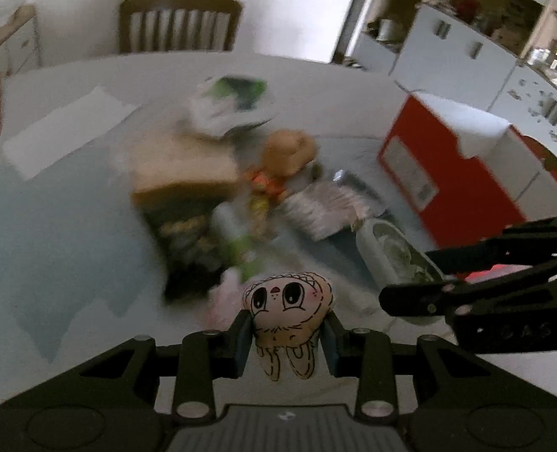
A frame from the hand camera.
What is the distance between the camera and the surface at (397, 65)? 92.9 inches
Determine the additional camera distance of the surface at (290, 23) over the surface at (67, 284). 36.9 inches
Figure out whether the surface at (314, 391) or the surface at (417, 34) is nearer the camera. The surface at (314, 391)
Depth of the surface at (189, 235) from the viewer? 8.9 inches
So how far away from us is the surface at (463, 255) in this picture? 7.2 inches
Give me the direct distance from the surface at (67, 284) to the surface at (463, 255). 11.5 inches
